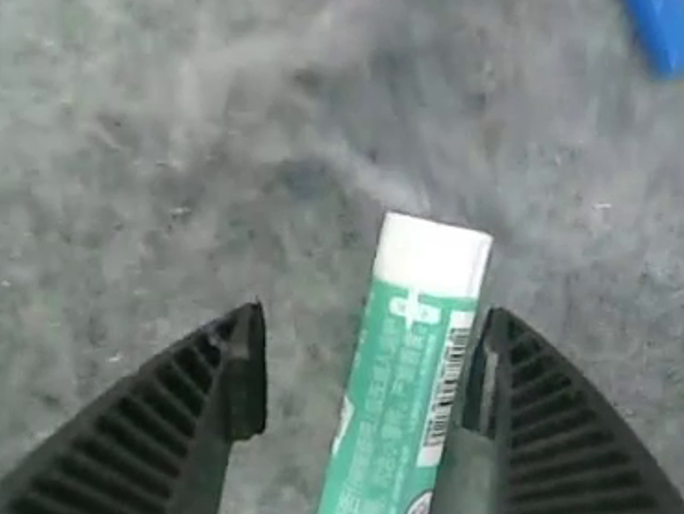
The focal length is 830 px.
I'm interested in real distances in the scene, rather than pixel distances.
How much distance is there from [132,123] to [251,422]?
0.218 ft

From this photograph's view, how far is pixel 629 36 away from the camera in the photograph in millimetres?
160

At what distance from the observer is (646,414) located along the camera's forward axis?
6.53 inches

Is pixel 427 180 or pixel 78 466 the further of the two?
pixel 427 180

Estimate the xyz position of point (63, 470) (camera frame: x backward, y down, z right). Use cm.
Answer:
(-9.6, 2.4, -3.1)

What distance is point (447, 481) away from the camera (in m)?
0.165

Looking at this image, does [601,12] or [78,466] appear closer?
[78,466]

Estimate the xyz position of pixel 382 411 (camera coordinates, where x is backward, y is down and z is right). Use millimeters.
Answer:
(-144, 26, 7)

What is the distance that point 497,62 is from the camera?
160 millimetres

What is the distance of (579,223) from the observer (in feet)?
0.533

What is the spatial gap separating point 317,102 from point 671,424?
0.304ft

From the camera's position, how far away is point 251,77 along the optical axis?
0.524 ft

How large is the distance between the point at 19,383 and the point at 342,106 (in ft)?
0.270

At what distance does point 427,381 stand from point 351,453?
0.019 metres

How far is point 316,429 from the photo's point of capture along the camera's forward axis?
6.50 inches

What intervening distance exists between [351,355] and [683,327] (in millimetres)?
65

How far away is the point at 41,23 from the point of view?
0.519 ft

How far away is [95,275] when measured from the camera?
0.162 metres

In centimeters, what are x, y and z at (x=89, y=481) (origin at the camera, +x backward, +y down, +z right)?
(-9.6, 2.5, -2.8)

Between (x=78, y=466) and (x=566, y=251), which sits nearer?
(x=78, y=466)
